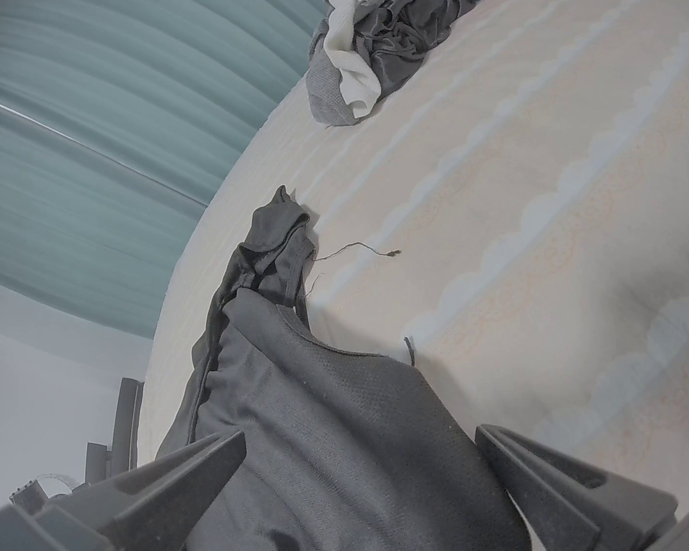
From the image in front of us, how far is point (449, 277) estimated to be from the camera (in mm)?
128

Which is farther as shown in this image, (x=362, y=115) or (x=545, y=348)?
(x=362, y=115)

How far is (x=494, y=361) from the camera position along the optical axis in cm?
9.4

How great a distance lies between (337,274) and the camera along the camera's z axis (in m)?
0.197

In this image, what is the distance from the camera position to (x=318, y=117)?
339 millimetres

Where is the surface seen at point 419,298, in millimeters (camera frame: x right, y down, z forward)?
(42, 12, 136)

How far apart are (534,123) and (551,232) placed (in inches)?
3.24

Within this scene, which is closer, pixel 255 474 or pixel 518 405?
pixel 518 405

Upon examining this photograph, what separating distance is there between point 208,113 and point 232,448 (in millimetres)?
1690

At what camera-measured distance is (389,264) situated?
0.162 metres

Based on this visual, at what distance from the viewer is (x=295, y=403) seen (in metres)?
0.153

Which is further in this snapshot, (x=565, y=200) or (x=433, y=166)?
(x=433, y=166)

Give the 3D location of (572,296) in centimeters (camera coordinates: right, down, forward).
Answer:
(9.3, 0.6, 8.0)

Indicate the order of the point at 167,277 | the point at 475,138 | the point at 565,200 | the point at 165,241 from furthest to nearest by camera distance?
the point at 167,277
the point at 165,241
the point at 475,138
the point at 565,200

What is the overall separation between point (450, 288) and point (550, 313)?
5.0cm

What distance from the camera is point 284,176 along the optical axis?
0.401m

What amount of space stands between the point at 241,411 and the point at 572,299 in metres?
0.260

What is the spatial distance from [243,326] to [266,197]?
28.4 cm

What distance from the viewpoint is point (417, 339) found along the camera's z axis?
12.6cm

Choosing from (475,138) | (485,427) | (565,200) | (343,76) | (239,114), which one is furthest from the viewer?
(239,114)

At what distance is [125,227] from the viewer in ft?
4.805

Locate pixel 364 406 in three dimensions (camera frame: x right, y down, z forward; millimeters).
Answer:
(8, 55, 98)

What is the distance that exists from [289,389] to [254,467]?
81mm
